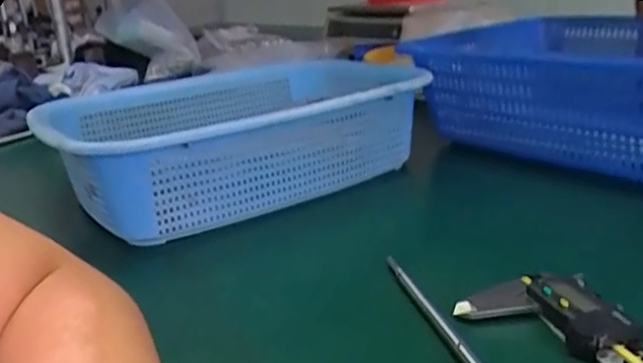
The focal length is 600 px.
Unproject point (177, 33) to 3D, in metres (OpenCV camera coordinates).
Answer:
(-0.248, -0.255, 1.026)

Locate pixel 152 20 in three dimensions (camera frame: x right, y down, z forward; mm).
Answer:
(-295, -281, 1040)

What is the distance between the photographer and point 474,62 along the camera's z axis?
482mm

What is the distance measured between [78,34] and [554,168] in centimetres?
118.3

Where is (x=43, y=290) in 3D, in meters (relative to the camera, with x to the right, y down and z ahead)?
(-0.118, 0.046, 0.253)

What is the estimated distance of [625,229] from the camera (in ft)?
1.661

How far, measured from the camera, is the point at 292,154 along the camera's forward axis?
47.0 centimetres

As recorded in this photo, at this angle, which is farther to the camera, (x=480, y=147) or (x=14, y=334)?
(x=480, y=147)

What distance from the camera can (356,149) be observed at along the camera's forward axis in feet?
1.679

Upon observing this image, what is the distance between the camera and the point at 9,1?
108.9cm

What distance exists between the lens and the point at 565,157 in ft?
1.672

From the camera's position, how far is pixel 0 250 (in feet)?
0.835

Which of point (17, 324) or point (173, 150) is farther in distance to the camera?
point (173, 150)

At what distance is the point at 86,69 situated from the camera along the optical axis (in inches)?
38.00

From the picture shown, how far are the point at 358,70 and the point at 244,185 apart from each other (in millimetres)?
208

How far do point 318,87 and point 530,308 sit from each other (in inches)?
13.66

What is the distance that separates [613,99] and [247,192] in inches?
11.30

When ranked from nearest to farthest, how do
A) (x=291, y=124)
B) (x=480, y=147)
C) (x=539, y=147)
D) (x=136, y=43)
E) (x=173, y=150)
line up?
(x=173, y=150), (x=291, y=124), (x=539, y=147), (x=480, y=147), (x=136, y=43)

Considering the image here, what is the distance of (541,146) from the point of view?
0.517 m

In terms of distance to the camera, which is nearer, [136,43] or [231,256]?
[231,256]

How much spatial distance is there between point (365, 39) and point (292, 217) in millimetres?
412

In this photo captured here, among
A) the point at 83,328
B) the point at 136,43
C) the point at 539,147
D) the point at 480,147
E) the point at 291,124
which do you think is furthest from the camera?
the point at 136,43

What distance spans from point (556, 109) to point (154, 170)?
1.092 ft
